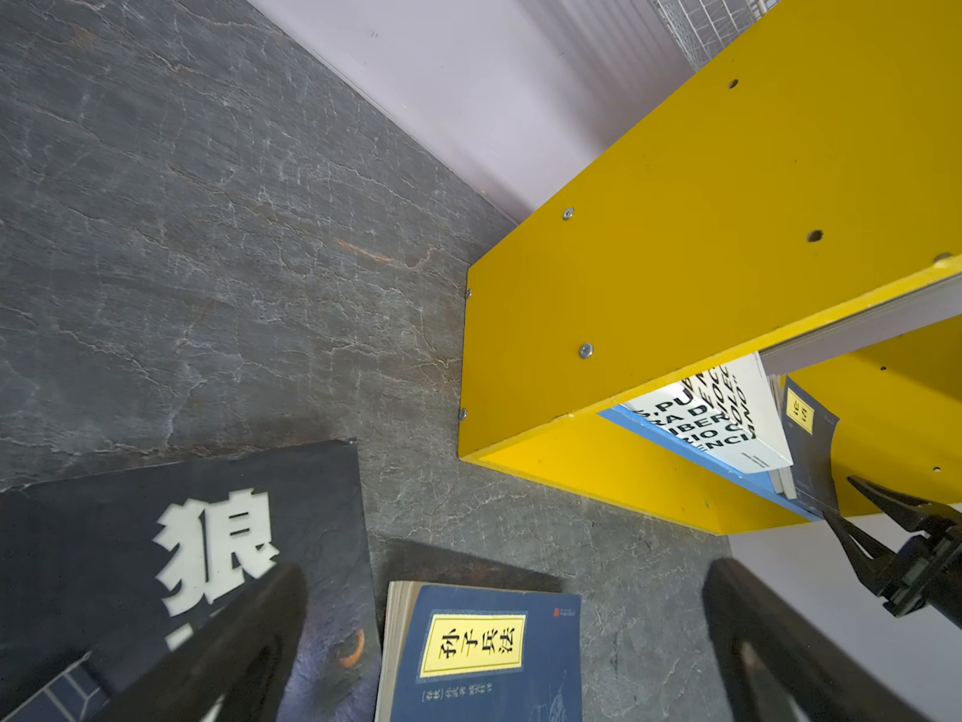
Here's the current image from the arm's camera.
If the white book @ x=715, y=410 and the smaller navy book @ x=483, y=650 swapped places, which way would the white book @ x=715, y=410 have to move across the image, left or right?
Left.
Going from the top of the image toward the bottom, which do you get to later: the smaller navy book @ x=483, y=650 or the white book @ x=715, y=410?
The smaller navy book.
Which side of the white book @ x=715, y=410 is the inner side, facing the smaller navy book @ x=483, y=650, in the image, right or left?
Left.
